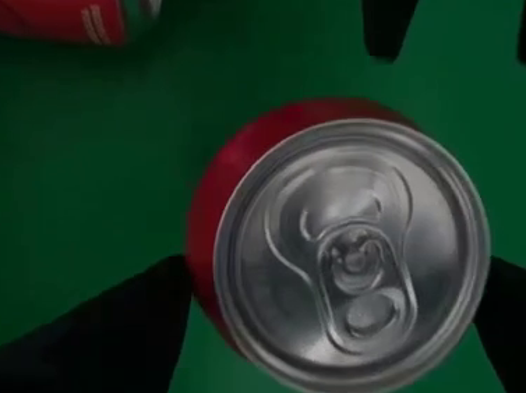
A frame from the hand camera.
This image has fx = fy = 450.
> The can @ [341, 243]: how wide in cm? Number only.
6.1
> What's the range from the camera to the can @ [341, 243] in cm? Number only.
8.7
